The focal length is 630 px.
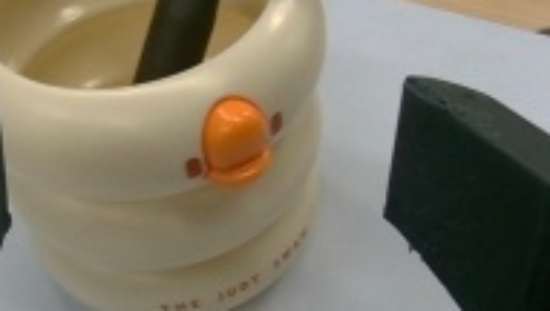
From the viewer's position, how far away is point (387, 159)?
0.832 feet

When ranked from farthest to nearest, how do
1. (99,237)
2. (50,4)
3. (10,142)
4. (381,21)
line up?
(381,21)
(50,4)
(99,237)
(10,142)

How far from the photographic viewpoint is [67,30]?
191 millimetres

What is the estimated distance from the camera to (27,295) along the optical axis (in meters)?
0.212

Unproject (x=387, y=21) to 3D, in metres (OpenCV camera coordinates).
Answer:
(0.051, -0.064, 0.309)

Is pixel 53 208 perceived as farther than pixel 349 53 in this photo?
No

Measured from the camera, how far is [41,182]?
152 millimetres

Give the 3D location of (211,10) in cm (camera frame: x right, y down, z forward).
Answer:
(-1.8, -4.1, 17.5)

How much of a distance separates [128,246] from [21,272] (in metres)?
0.077

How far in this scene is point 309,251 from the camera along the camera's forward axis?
226mm

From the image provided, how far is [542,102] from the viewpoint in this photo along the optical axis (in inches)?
10.70

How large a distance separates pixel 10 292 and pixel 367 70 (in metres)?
0.176

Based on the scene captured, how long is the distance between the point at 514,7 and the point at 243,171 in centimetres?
24.9

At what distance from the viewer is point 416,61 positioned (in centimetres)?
29.1

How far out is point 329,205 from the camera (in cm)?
23.9

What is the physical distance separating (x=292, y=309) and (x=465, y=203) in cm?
12.7

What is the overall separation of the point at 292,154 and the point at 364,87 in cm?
11.6

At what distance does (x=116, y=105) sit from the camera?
0.138 meters

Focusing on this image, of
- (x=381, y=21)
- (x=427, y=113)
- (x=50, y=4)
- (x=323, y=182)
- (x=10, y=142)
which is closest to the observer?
(x=427, y=113)

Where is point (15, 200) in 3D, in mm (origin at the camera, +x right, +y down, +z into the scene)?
(-76, 13, 175)

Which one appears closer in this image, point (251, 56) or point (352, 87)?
point (251, 56)

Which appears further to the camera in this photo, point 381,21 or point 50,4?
point 381,21

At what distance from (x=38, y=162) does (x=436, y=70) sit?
0.193 metres
